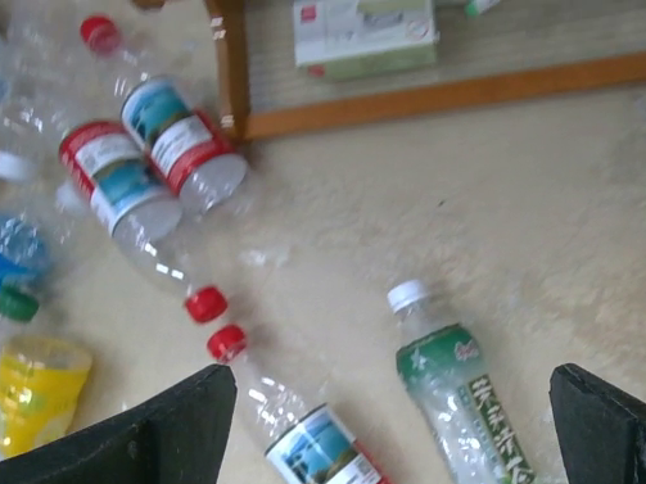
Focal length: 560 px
[request] If the yellow bottle at pixel <44, 365> stays put and the white-labelled bottle at pixel <316, 455> is nudged sideways toward it, is the white-labelled bottle at pixel <316, 455> nudged left or right?
[a] left
[b] right
[reply] a
[request] When the gripper slides sideways to push the white-labelled bottle at pixel <316, 455>, which side of the gripper trails, right or left, from the camera's view?
[a] right
[b] left
[reply] a
[request] Suppose a robot drags the yellow bottle at pixel <44, 365> a little to the left. Relative to the image, is that toward the centre or away from the centre?
[a] toward the centre
[b] away from the centre
[reply] b
